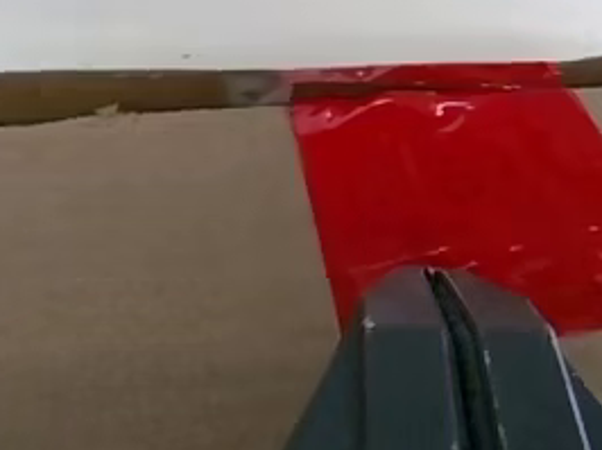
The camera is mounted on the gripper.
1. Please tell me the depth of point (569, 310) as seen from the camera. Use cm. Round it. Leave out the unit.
11
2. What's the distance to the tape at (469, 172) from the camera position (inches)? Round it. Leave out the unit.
5
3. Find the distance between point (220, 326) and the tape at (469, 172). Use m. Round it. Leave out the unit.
0.04
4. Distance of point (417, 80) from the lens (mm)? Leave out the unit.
133
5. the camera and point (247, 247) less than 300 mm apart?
Yes.
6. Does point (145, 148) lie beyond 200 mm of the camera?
No.
